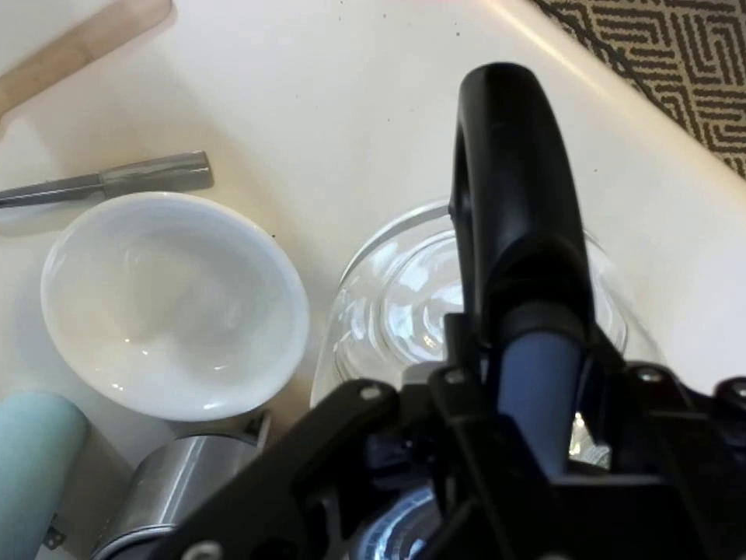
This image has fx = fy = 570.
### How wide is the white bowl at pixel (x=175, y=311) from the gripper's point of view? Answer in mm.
approximately 140 millimetres

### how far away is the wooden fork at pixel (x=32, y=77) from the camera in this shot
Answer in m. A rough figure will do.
approximately 0.28 metres

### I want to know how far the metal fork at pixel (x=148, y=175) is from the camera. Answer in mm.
approximately 302 millimetres

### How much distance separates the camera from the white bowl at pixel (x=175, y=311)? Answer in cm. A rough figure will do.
approximately 34 centimetres

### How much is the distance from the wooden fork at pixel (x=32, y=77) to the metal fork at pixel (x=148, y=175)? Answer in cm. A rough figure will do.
approximately 7 centimetres

